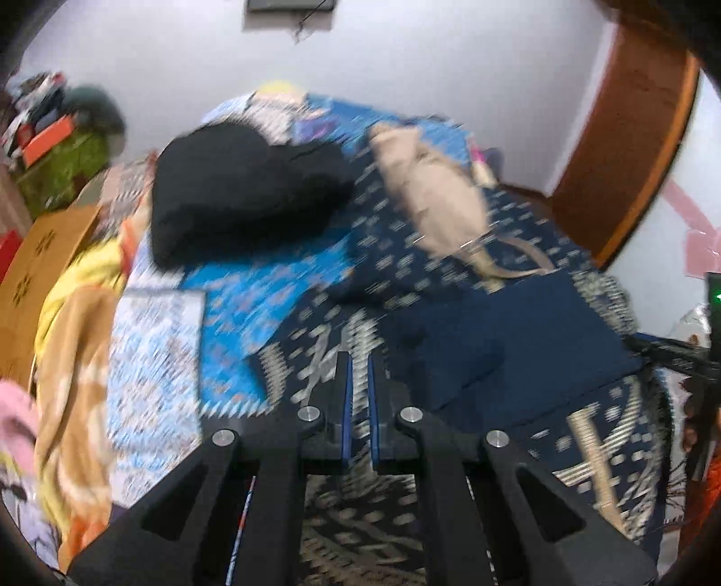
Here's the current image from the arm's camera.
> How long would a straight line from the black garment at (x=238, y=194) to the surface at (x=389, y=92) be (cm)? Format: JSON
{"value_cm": 134.4}
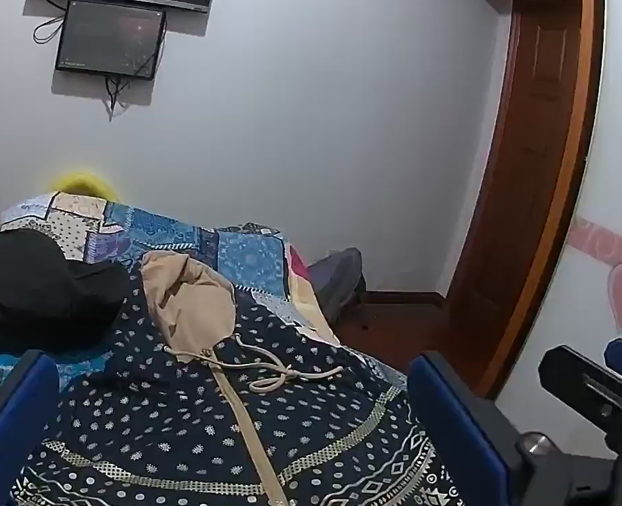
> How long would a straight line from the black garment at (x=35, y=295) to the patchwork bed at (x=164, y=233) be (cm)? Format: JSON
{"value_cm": 50.5}
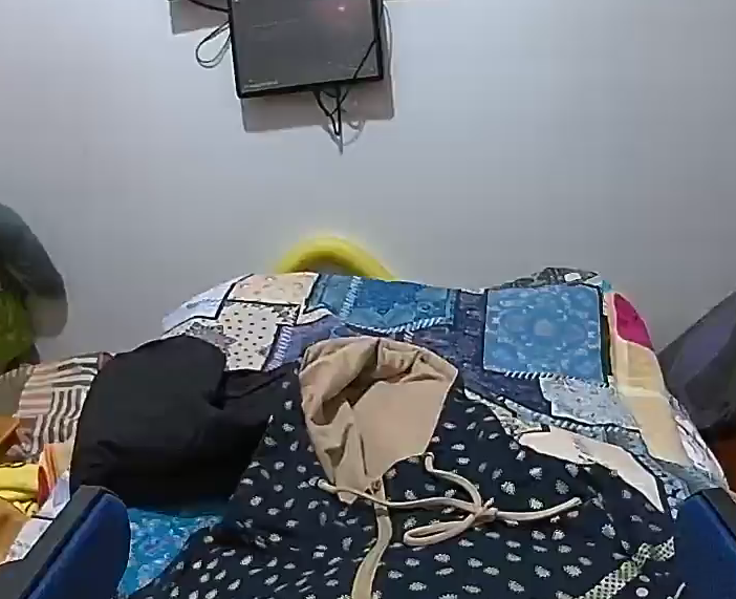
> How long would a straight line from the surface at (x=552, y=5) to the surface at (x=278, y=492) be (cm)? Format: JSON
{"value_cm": 147.8}
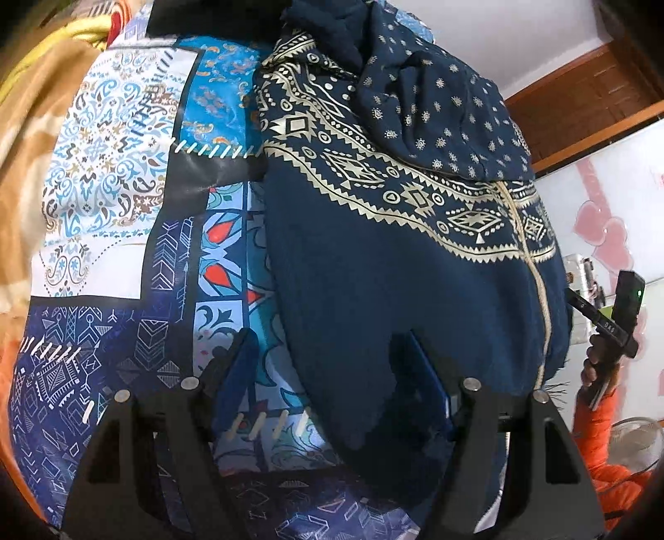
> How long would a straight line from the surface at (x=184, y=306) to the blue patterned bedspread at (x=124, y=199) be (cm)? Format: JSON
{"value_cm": 9.7}
